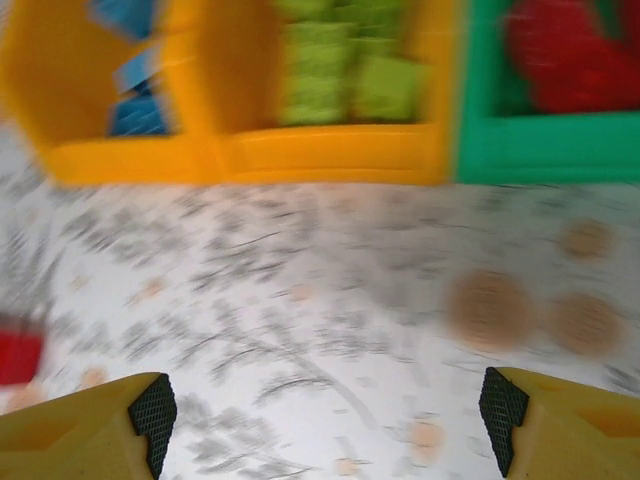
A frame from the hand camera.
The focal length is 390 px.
Should the robot move its gripper left or right to get away from the green rectangular bin located at (512, 144)?
left

Compared with the gripper, is the small blue brick located at (138, 115) farther left?
Yes

Which vertical direction in the image takes the gripper toward the green rectangular bin located at (512, 144), down or up?
up

Should the gripper move down or up in the image if it needs to close in on the small blue brick located at (138, 115)?
up

